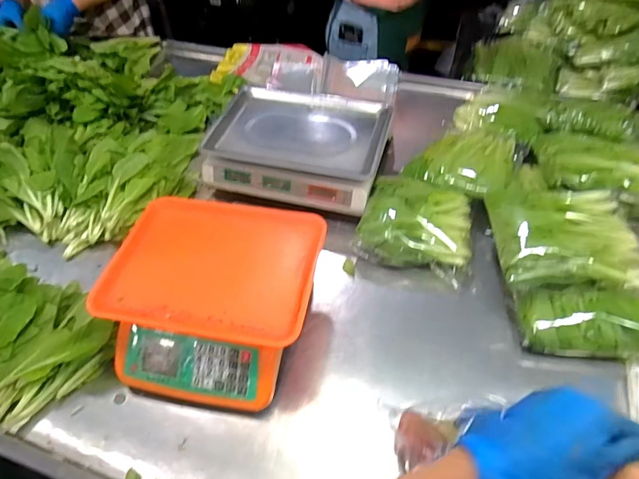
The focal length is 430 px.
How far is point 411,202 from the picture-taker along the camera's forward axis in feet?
2.549

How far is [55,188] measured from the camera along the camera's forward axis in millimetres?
844

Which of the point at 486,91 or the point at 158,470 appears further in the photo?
the point at 486,91

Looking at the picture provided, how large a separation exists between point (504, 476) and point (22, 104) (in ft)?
3.895

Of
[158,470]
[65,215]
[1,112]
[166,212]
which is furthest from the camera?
[1,112]

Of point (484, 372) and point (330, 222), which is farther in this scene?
point (330, 222)

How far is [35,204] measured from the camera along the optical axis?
32.54 inches

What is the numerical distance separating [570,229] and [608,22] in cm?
76.6

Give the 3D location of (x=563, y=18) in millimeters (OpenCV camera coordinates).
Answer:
(661, -601, 1178)

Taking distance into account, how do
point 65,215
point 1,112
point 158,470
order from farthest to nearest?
point 1,112, point 65,215, point 158,470

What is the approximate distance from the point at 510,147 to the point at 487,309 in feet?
1.250

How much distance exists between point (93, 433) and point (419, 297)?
0.519m

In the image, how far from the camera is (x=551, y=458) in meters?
0.283

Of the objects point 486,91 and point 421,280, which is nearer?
point 421,280

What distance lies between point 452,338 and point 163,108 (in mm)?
868

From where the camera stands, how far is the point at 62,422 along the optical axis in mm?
600

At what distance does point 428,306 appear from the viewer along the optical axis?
70.6 centimetres

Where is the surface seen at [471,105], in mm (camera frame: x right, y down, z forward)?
(359, -317, 1027)

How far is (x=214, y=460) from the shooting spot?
0.566m

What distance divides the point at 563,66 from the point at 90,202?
1237 mm

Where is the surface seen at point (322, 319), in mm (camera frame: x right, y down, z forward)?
(6, 130, 705)

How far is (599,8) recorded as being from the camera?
3.626ft

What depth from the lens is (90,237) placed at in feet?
2.644
